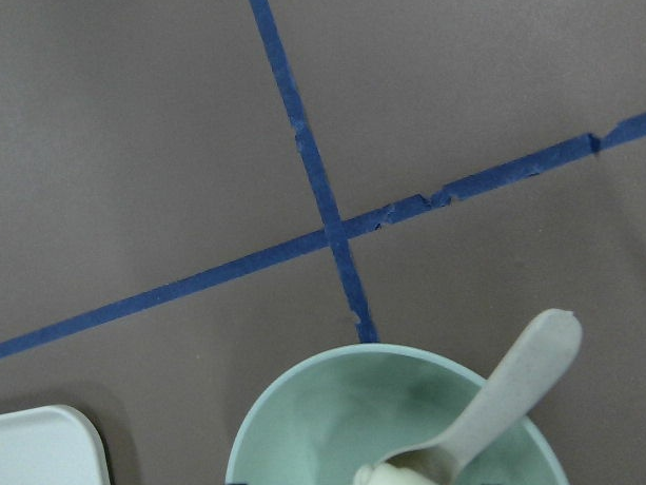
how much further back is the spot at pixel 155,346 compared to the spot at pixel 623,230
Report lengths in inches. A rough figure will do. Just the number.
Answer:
3
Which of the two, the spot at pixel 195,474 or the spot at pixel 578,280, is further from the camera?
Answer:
spot at pixel 195,474
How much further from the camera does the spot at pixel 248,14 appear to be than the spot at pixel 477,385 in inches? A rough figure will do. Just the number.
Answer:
3
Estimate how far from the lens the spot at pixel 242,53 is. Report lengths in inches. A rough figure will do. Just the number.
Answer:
11
